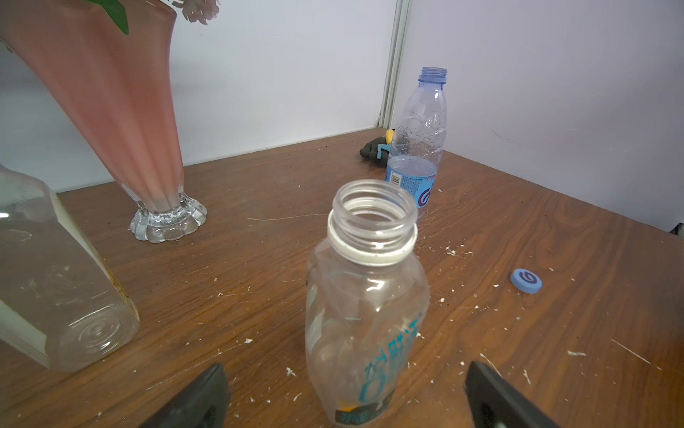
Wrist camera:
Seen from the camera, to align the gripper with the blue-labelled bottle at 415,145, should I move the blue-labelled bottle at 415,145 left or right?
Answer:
left
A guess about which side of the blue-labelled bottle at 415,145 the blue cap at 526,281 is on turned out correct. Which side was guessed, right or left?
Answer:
right
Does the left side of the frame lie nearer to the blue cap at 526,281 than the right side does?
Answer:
no
